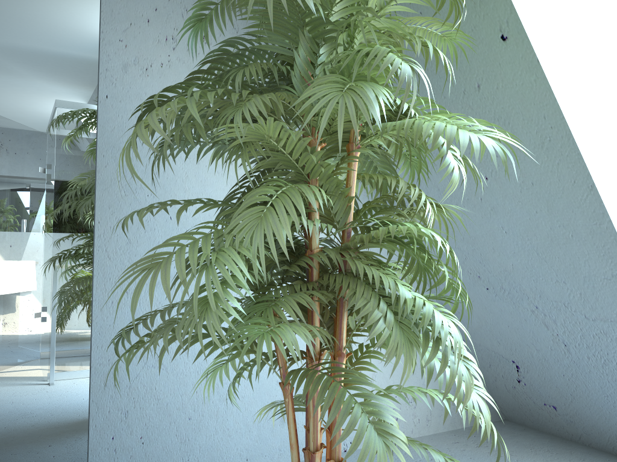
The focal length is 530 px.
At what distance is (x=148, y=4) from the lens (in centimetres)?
217

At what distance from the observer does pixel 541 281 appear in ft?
7.16

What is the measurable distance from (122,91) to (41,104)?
0.29 meters

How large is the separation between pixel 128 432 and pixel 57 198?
94cm

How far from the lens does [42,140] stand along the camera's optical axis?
1.97m

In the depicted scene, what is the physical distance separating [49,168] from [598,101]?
1942 millimetres

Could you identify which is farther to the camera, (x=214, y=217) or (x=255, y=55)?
(x=214, y=217)

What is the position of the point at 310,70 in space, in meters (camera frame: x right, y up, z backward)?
(0.00, 0.37, -1.22)

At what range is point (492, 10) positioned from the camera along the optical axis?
64.5 inches

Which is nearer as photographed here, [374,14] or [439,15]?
[374,14]

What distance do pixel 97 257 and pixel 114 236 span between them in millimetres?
103

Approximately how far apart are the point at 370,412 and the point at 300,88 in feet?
2.36

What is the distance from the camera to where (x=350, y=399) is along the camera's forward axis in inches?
41.8

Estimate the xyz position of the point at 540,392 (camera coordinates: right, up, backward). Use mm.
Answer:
(1155, -804, -2656)

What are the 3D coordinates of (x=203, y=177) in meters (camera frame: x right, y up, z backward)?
(-0.44, 0.23, -2.26)

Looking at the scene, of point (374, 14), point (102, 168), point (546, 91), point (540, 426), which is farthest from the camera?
point (540, 426)

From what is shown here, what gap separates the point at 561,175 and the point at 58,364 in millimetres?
1912

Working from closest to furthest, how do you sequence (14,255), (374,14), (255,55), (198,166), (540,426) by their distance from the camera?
1. (374,14)
2. (255,55)
3. (14,255)
4. (198,166)
5. (540,426)

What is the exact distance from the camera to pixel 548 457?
97.8 inches

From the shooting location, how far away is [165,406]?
2134mm

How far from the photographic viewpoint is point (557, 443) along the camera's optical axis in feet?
8.77

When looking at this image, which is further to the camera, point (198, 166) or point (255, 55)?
point (198, 166)

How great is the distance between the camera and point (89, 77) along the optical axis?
2.06m
